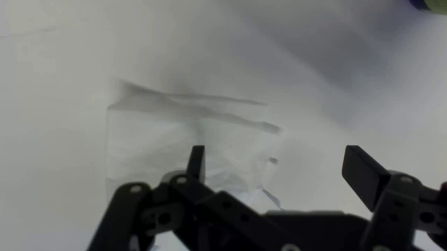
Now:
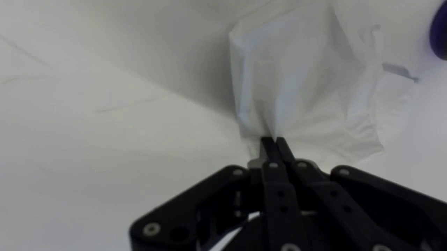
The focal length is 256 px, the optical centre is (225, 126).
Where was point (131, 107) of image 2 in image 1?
[27, 36]
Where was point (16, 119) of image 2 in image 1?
out of view
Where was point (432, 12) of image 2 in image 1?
out of view
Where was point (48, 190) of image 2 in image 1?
out of view
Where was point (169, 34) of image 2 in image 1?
out of view
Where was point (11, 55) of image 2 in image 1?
out of view
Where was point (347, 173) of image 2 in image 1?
on the gripper
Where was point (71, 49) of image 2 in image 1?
out of view
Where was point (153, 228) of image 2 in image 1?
on the gripper
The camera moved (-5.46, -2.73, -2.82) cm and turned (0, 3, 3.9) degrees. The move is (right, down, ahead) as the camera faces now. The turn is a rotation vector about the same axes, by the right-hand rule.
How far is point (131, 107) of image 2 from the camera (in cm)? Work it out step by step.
Match in image 1: (27, 36)
Lens distortion: small
Without the rotation = (27, 36) rotated by (0, -3, -3.9) degrees = (-1, 47)
Shift in x = -1 - 131 = -132 px
Pixels from centre = -1 - 225 = -226 px
Depth = (focal length · move right - pixels from centre · move ahead) / shift = (256 · (-5.46) - (-226) · (-2.82)) / (-132) = (-1397.76 - 637.32) / (-132) = -2035.08 / (-132) = 15.4 cm
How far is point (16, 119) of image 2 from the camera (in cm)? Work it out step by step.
Match in image 1: out of view, so can't triangulate
Depth ≈ 14.2 cm
